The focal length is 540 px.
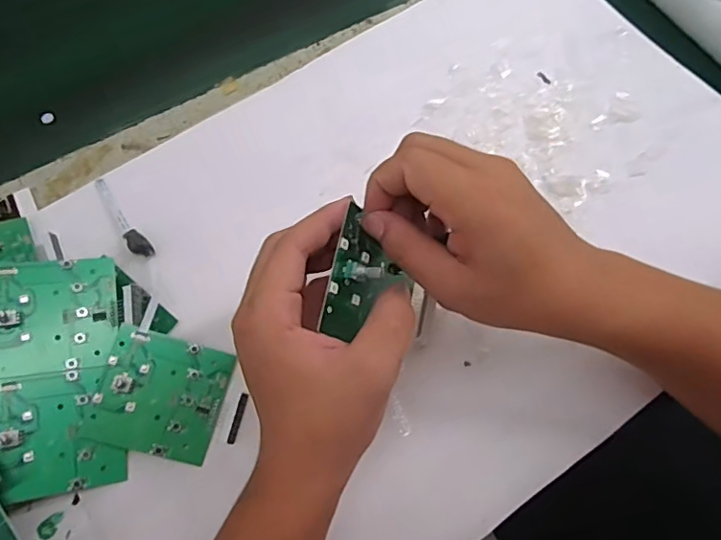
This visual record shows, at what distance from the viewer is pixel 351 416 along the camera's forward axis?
25.9cm

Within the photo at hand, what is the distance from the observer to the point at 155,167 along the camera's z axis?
42.7 centimetres

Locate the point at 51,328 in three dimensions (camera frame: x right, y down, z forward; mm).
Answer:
(-205, 39, 358)

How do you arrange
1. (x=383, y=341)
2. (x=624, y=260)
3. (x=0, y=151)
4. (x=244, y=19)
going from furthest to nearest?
(x=244, y=19) → (x=0, y=151) → (x=624, y=260) → (x=383, y=341)

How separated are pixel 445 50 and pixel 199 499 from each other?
1.284ft

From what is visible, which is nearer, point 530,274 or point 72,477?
point 530,274

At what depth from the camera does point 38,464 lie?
337mm

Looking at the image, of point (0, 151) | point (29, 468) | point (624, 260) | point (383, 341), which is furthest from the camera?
point (0, 151)

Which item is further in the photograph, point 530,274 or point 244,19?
point 244,19

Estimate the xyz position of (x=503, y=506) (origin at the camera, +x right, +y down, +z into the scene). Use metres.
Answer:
(0.091, 0.150, 0.343)

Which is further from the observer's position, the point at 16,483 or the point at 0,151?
the point at 0,151

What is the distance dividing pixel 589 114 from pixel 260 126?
0.27m

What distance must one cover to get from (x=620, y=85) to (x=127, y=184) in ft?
1.33

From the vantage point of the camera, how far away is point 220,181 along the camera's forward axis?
16.69 inches

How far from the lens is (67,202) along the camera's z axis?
1.353 ft

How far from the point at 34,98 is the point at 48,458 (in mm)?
523

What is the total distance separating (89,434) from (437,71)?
1.234 ft

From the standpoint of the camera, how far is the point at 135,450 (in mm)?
352

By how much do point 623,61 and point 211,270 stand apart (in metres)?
0.38

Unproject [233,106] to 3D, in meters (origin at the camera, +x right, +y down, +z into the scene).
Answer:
(-0.105, -0.136, 0.448)

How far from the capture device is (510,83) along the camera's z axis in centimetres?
45.0

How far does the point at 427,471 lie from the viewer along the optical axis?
13.72 inches

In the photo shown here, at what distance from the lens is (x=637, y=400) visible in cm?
35.0
